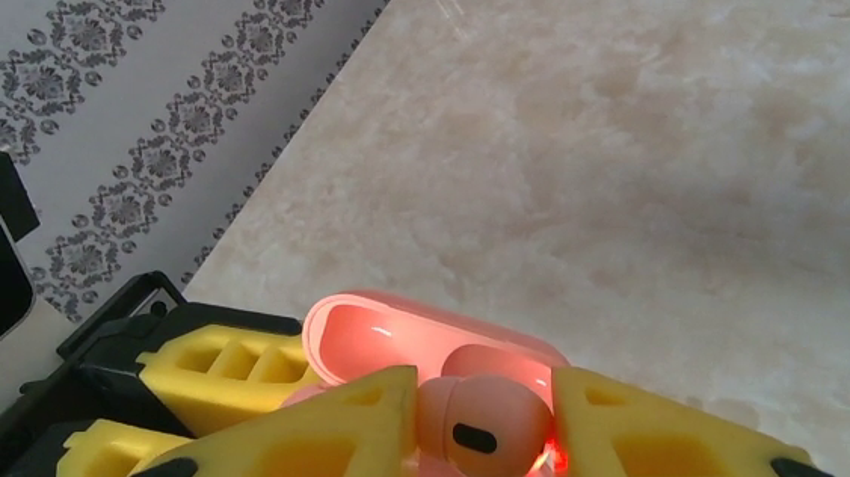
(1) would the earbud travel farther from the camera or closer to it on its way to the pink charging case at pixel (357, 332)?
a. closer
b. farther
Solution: b. farther
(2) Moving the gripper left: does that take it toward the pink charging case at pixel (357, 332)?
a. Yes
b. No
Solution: a. Yes
